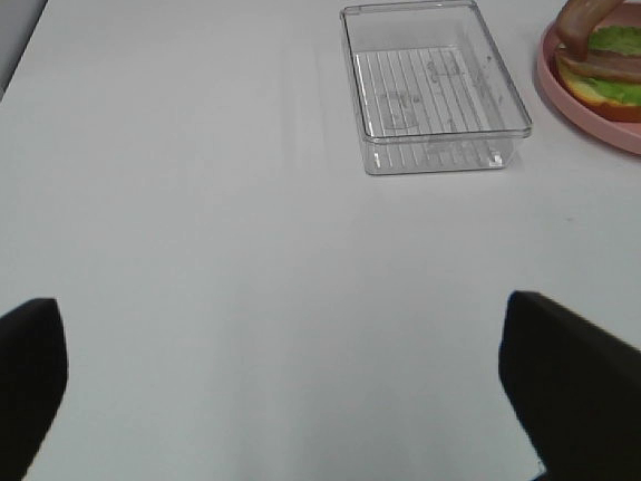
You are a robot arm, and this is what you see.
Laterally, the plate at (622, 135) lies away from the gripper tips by 28.6 centimetres right.
